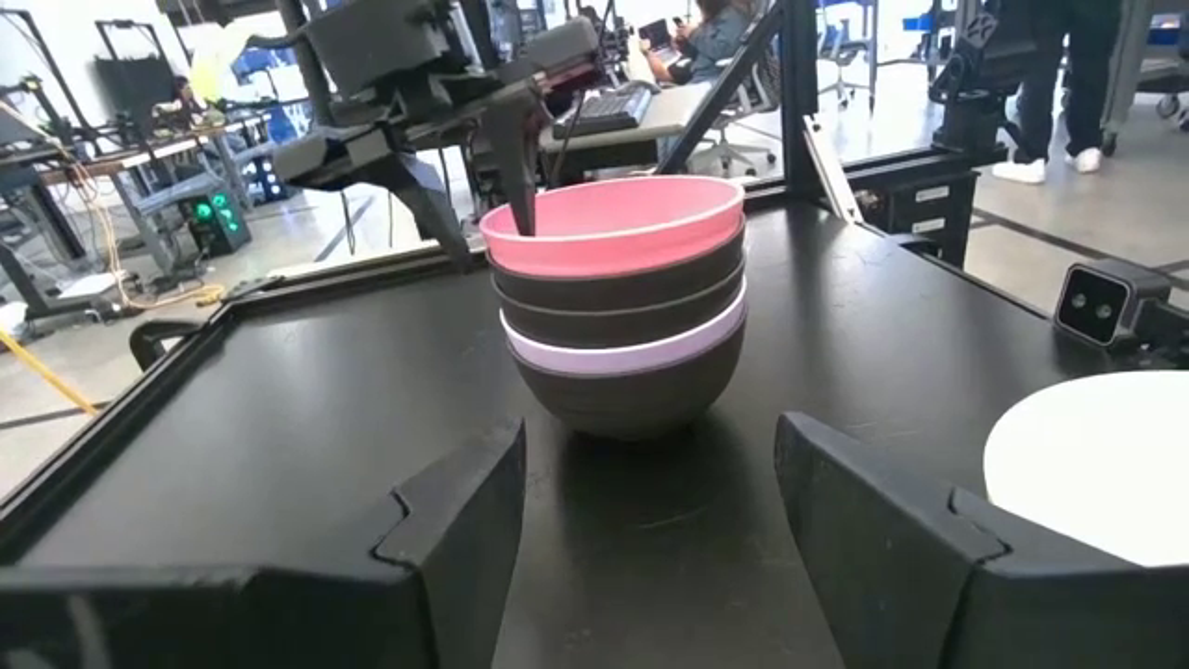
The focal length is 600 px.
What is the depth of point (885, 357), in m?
0.42
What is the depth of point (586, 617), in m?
0.28
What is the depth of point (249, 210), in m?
4.94
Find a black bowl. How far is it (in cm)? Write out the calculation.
Pixel: (628, 326)
Endpoints: (509, 320), (732, 300)
Span in pixels = sqrt((732 - 509)^2 + (320 - 300)^2) = 224 px
Physical span: about 11.8 cm
Depth = focal length * physical span / span in pixels = 600 * 11.8 / 224 = 31.6 cm
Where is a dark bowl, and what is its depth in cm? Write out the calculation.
Pixel: (641, 288)
Endpoints: (503, 291), (742, 259)
Span in pixels = sqrt((742 - 503)^2 + (291 - 259)^2) = 241 px
Physical span: about 12.5 cm
Depth = focal length * physical span / span in pixels = 600 * 12.5 / 241 = 31.1 cm
